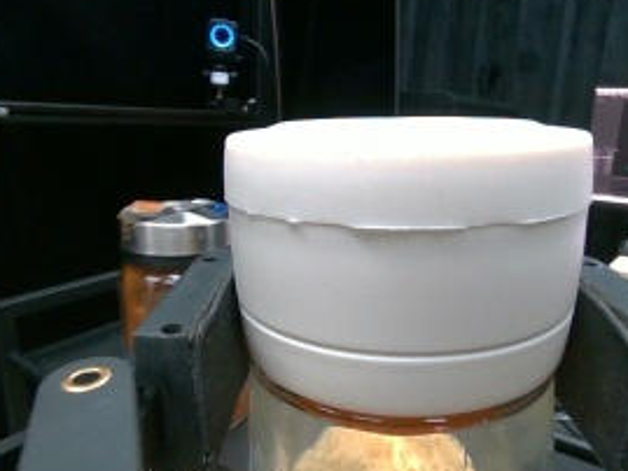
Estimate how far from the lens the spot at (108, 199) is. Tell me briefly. Its depth is about 119 centimeters.
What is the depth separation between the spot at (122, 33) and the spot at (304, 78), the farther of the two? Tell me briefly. Depth difference is 23 centimeters.
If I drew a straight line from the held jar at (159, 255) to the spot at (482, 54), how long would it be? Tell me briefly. approx 211 centimeters
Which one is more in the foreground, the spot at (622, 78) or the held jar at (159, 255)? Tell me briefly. I'd say the held jar at (159, 255).
